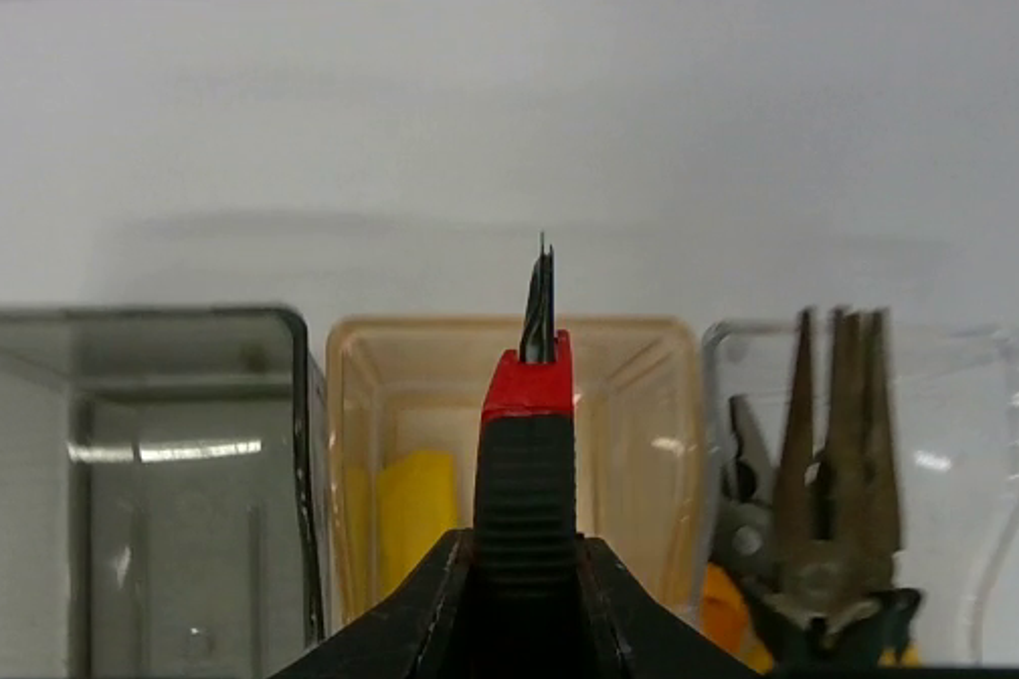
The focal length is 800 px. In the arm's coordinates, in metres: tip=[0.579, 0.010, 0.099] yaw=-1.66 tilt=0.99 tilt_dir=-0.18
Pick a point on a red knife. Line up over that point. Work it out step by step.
Red knife: pixel (526, 465)
Going straight down, the gripper lands at: (523, 550)
Error right in the picture ~ -0.003 m
Error up in the picture ~ 0.013 m
Picture right, in the arm's axes = (cos(yaw), sin(yaw)) = (cos(-1.66), sin(-1.66)) = (-0.089, -0.996)
Picture up, in the arm's axes = (-sin(yaw), cos(yaw)) = (0.996, -0.089)
Move = error right * picture right + error up * picture up = -0.003 * (-0.089, -0.996) + 0.013 * (0.996, -0.089) = (0.013, 0.002) m
Goal = tip + move = (0.579, 0.010) + (0.013, 0.002) = (0.592, 0.012) m
Distance to move = sqrt(0.013**2 + 0.002**2) = 0.013 m
Lined up before the move (within 0.02 m)? 0.013 < 0.02, so yes
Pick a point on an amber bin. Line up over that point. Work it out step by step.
Amber bin: pixel (631, 391)
Going straight down, the gripper lands at: (523, 550)
Error right in the picture ~ 0.035 m
Error up in the picture ~ 0.042 m
Picture right, in the arm's axes = (cos(yaw), sin(yaw)) = (cos(-1.66), sin(-1.66)) = (-0.089, -0.996)
Picture up, in the arm's axes = (-sin(yaw), cos(yaw)) = (0.996, -0.089)
Move = error right * picture right + error up * picture up = 0.035 * (-0.089, -0.996) + 0.042 * (0.996, -0.089) = (0.039, -0.039) m
Goal = tip + move = (0.579, 0.010) + (0.039, -0.039) = (0.618, -0.029) m
Distance to move = sqrt(0.039**2 + (-0.039)**2) = 0.055 m
Lined up before the move (within 0.02 m)? 0.055 >= 0.02, so no
